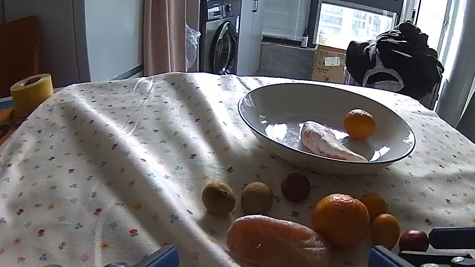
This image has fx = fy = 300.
Question: Which image direction, left or right, takes a centred tool away from the orange at (338, 218)?
Answer: left

Question: If this image were displayed mirrored, would the orange at (338, 218) show up on the left or right half?
Answer: left

